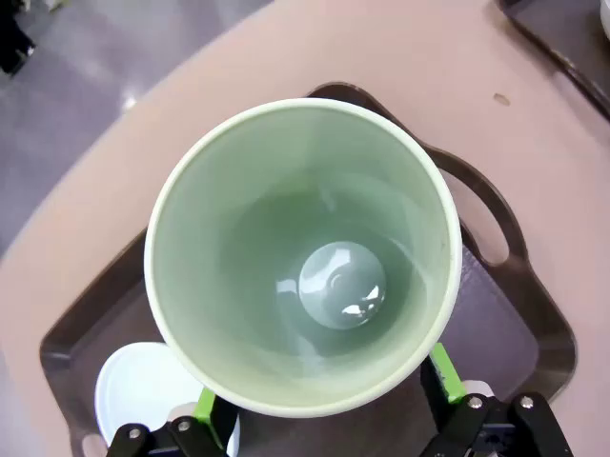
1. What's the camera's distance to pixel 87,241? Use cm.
25.7
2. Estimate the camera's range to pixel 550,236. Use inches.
9.4
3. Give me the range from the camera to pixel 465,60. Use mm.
273
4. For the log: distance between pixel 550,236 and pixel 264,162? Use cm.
25.7
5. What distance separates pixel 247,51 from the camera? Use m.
0.287
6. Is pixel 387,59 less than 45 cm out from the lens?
Yes
